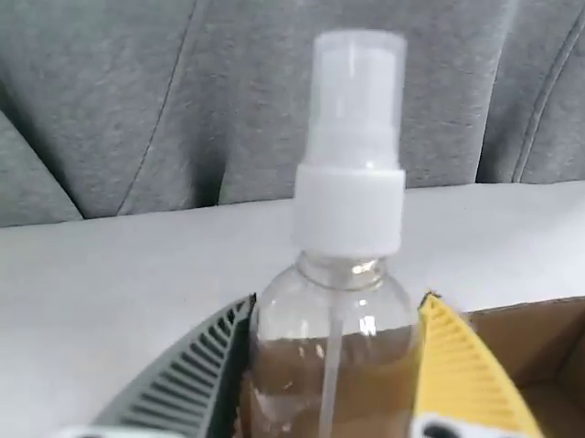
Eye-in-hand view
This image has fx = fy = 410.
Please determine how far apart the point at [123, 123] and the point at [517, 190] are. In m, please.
0.354 meters
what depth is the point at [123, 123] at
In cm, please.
32.0 centimeters
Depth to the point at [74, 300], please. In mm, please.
251 millimeters
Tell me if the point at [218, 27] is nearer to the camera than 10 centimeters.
no
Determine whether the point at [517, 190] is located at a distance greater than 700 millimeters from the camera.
no
